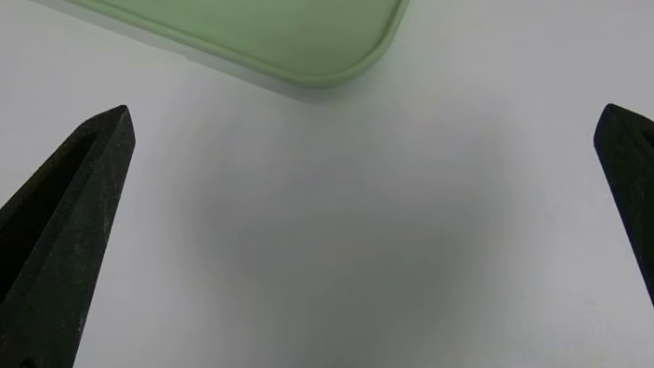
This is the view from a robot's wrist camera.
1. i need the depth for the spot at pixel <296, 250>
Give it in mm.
I'd estimate 241 millimeters.
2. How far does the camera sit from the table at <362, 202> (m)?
0.24 meters, roughly.
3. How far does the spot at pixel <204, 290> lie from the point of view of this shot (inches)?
Roughly 10 inches from the viewpoint.
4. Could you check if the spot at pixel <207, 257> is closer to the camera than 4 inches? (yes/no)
No.
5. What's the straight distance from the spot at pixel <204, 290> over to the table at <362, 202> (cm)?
roughly 7 centimeters
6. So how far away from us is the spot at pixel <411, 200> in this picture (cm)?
Depth: 24 centimeters.
